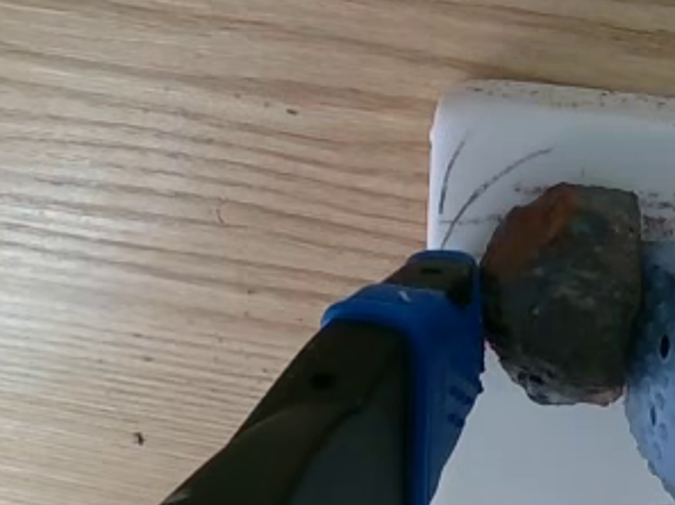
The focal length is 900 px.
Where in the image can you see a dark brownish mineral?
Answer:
(x=564, y=292)
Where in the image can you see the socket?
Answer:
I can't answer that: there isn't a socket in the photo.
